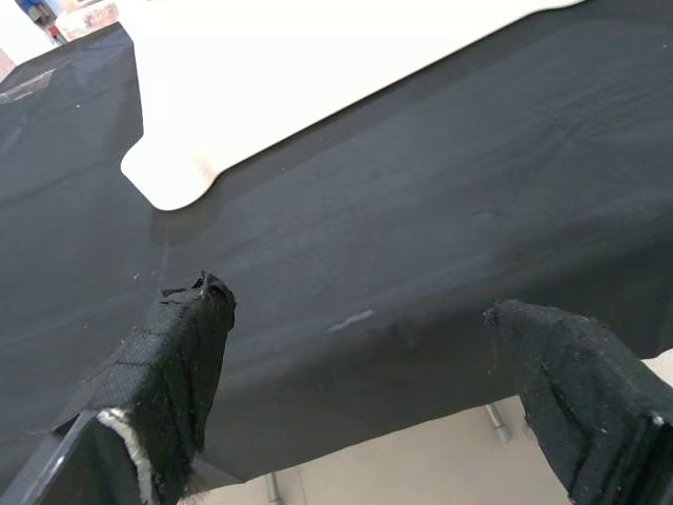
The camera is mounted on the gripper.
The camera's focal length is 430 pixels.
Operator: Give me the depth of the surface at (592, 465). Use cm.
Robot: The surface at (592, 465) has a depth from the camera of 6.9 centimeters.
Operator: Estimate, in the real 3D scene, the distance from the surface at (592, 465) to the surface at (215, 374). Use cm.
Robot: The distance of the surface at (592, 465) from the surface at (215, 374) is about 7.0 centimeters.
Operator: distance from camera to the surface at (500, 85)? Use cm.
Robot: The camera sees the surface at (500, 85) at a depth of 26.7 centimeters.
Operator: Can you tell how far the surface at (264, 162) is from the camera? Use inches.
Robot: The surface at (264, 162) sits 11.6 inches from the camera.
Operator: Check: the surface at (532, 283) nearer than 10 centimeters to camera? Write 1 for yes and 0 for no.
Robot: 0
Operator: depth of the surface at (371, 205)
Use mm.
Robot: From the lens, the surface at (371, 205) is about 246 millimeters away.
